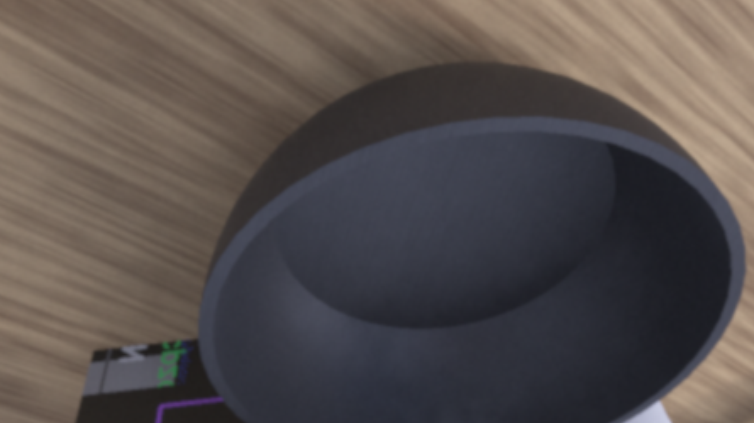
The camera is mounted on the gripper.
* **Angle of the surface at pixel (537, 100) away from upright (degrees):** 4
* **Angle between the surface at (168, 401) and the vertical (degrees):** 0
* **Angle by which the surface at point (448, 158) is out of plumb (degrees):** 90
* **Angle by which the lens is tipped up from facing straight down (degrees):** 43
